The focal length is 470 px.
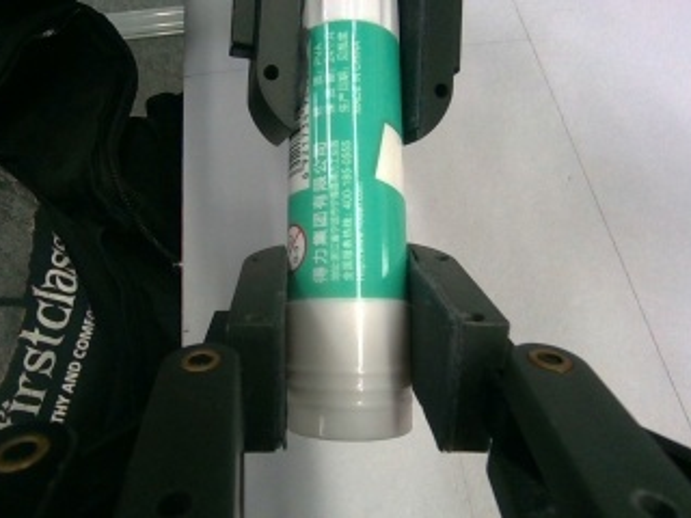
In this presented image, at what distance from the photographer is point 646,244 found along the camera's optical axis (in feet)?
0.75

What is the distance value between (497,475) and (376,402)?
0.071 feet

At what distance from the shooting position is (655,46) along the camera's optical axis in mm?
279

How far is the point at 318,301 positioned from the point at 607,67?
0.865 feet

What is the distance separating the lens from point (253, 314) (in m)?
0.07

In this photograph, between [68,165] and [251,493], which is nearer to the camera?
[251,493]

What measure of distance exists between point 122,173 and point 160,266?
0.06 metres

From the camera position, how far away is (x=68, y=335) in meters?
0.21

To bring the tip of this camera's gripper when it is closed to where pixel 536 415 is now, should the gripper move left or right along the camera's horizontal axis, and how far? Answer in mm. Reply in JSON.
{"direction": "right", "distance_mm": 25}

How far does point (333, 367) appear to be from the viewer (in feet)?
0.28

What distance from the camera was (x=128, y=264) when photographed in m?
0.27

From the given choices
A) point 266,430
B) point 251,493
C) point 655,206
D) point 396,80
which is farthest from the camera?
point 655,206

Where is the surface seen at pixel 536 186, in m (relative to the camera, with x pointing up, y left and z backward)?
(0.036, -0.093, -0.240)

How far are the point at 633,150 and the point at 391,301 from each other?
221mm

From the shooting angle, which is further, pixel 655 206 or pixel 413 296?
pixel 655 206

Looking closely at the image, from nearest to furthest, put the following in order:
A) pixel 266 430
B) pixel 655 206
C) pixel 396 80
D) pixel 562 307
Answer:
pixel 266 430 < pixel 396 80 < pixel 562 307 < pixel 655 206

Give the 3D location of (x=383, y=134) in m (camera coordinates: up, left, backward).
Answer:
(0.024, -0.007, -0.090)

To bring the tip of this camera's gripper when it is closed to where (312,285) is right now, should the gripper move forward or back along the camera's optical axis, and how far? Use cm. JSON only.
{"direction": "back", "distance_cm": 2.5}

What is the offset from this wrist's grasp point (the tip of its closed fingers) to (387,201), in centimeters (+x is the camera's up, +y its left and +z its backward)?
(1.7, -0.9, 2.3)

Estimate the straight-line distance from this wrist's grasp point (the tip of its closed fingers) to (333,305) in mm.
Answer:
27

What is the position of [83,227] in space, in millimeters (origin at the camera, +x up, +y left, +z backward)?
(18, 153, -260)

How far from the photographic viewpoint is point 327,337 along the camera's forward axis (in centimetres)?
8.5

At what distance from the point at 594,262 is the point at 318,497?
160 mm

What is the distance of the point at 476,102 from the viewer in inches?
10.24

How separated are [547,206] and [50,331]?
0.24m

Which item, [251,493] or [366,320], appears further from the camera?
[251,493]

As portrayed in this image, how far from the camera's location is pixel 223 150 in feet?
0.80
